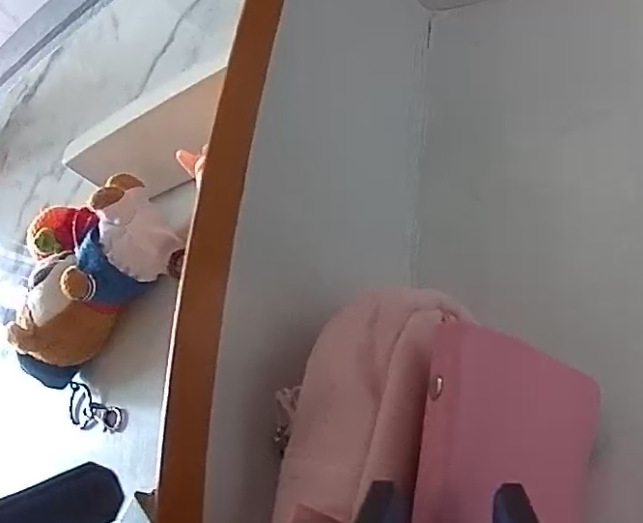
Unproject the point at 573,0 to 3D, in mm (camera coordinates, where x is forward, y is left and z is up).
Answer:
(290, -106, 117)

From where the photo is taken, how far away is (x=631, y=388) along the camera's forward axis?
8.63 inches

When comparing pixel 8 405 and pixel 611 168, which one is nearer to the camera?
pixel 611 168

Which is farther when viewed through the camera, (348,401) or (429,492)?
(348,401)

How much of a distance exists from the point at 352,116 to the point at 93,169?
0.657 ft

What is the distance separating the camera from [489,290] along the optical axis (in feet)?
0.88

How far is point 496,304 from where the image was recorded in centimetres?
26.3

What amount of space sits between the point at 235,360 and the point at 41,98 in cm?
52.6

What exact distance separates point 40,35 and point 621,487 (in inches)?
82.15

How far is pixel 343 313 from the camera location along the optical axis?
0.691 ft

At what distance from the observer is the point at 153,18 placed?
21.30 inches

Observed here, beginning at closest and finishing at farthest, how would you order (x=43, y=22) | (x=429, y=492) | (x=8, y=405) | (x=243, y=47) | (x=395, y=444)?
(x=429, y=492) < (x=395, y=444) < (x=243, y=47) < (x=8, y=405) < (x=43, y=22)

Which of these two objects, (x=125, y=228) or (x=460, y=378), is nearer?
(x=460, y=378)

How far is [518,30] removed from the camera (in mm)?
303

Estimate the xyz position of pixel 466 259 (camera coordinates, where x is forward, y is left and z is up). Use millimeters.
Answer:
(278, -56, 1)

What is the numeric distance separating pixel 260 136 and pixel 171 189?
208 mm

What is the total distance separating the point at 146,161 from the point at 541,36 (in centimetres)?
22.4

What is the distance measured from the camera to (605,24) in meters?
0.28

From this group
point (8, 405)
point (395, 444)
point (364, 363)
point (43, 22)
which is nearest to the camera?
point (395, 444)

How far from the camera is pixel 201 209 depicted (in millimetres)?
208

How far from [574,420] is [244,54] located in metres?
0.16

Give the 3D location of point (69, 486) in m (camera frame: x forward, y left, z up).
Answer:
(0.190, 0.073, -0.061)

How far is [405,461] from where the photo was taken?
0.569 feet
